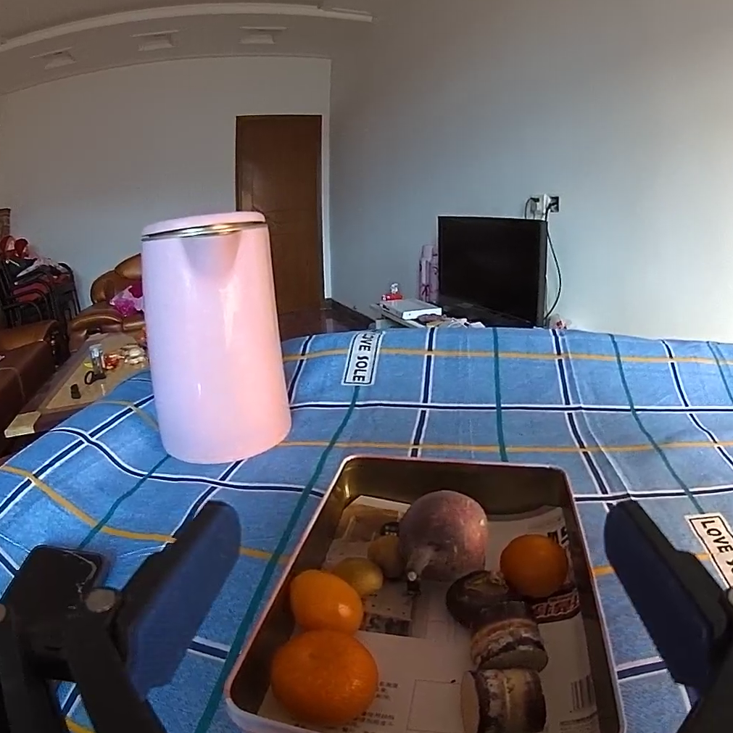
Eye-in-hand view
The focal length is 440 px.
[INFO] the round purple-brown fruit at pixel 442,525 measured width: 4.6cm
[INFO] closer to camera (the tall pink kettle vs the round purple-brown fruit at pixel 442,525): the round purple-brown fruit
